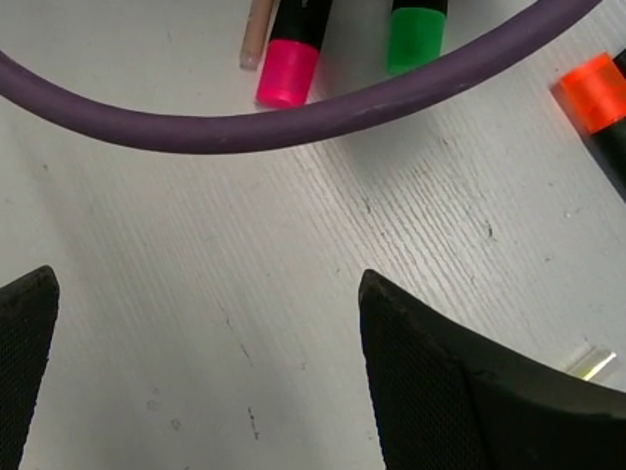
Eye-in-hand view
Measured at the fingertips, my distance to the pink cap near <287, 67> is 18.0 cm.
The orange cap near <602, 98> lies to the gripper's right.
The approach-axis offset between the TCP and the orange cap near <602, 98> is 14.0 cm.
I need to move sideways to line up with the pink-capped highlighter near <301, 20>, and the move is 4.1 cm to the right.
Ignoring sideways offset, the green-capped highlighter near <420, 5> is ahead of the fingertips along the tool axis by 18.8 cm.
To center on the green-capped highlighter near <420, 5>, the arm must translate right.
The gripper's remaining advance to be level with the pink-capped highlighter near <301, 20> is 18.8 cm.
